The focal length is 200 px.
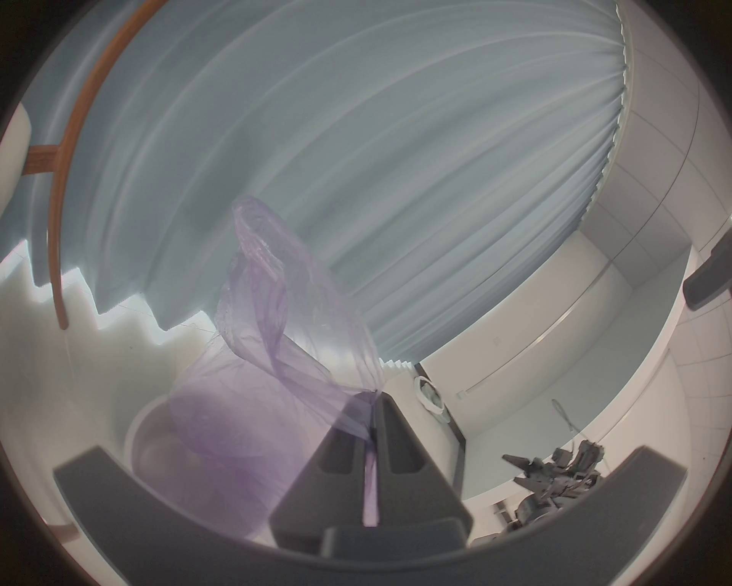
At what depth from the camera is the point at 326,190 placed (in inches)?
15.86

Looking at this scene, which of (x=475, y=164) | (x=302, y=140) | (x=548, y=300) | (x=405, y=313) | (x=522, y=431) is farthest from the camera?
(x=548, y=300)

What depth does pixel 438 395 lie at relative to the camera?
6.115 ft

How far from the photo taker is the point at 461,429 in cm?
177.2

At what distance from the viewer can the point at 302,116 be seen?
232 millimetres

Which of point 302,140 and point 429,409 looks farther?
point 429,409

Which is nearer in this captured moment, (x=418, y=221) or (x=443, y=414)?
(x=418, y=221)

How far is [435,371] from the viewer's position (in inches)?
82.00

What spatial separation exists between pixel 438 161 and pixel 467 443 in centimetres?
237.8

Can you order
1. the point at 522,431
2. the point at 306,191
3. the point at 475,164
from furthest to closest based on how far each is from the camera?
the point at 522,431 → the point at 475,164 → the point at 306,191

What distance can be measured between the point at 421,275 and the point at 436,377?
5.781ft

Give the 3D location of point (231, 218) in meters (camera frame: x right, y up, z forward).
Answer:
(-0.227, 0.126, 0.281)

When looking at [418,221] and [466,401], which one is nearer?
[418,221]

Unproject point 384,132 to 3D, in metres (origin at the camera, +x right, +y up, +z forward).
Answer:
(0.040, 0.336, 0.342)

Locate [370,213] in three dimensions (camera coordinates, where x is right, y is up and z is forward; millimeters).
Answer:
(12, 195, 467)

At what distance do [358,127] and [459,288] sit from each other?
97.2cm

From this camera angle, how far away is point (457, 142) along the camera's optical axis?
38.0 centimetres

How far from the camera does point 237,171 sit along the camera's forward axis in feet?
0.851

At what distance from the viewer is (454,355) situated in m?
2.030

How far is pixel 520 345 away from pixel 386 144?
2.271 m

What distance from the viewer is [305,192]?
0.387m

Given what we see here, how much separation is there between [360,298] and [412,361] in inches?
61.55

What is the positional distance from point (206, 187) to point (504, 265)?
1.475 m
